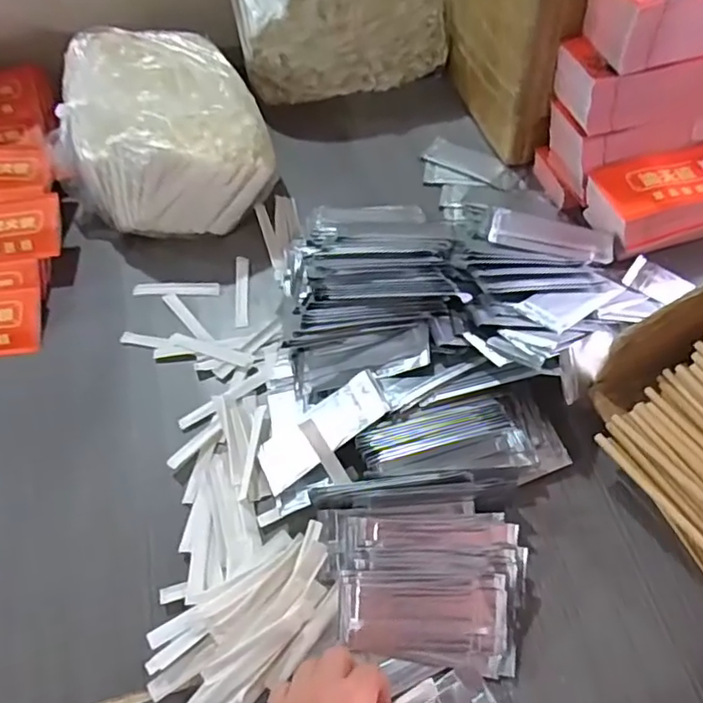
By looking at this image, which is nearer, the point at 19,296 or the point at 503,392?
the point at 503,392

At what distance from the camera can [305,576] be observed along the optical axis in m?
0.444

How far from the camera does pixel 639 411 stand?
47.7cm

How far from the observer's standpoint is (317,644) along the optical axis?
43.3 cm

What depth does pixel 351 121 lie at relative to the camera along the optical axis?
2.651 ft

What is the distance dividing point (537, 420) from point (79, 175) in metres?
0.535

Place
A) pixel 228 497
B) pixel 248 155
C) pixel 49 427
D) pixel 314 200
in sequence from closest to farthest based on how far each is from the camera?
pixel 228 497, pixel 49 427, pixel 248 155, pixel 314 200

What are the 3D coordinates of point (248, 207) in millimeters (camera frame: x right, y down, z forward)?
(-106, -151, 681)

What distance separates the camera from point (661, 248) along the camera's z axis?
2.036 feet

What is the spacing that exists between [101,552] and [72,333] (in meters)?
0.239

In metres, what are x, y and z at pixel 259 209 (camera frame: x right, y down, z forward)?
(-0.098, -0.153, 0.700)

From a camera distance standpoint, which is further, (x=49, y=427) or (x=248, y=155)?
(x=248, y=155)

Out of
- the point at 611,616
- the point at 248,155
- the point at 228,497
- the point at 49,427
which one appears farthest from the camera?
the point at 248,155

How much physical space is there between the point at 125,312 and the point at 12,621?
0.302 meters

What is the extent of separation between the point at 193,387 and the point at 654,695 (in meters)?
0.472

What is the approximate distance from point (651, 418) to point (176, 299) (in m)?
0.478

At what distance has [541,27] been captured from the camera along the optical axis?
60.0cm

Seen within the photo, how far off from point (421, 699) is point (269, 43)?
726mm

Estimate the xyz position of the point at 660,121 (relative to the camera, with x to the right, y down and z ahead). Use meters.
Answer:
(0.329, -0.239, 0.625)

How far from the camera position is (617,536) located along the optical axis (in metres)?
0.463

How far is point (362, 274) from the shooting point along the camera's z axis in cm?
54.1

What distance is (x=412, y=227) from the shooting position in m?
0.663

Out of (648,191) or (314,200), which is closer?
(648,191)
